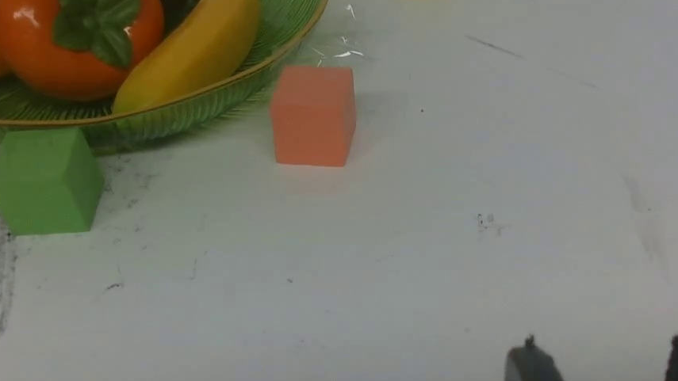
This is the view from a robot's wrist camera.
Need to know the nearer one: the spot at (250, 329) or the spot at (656, 133).
[1] the spot at (250, 329)
[2] the spot at (656, 133)
-> 1
How far does the spot at (600, 264) lie from the point of view of this shot?
[1] 16.3 cm
[2] 29.6 cm
[3] 5.0 cm
[4] 9.0 cm
-> 2
checking depth order, the spot at (312, 192) or the spot at (216, 326) nearer the camera?
[1] the spot at (312, 192)
[2] the spot at (216, 326)
-> 2
So how far away from us is the spot at (31, 165) in this picture?
[1] 66.8 cm
[2] 31.3 cm
-> 2
So how far is the spot at (250, 329) from the spot at (216, 326) (centimetres)?
-> 1.4 cm
Can you estimate how far the spot at (312, 192) is from the spot at (31, 165)?
[1] 24.6 cm
[2] 12.6 cm
-> 2
Estimate the distance between the camera and the spot at (196, 138).
[1] 38.2 cm
[2] 22.5 cm
-> 1
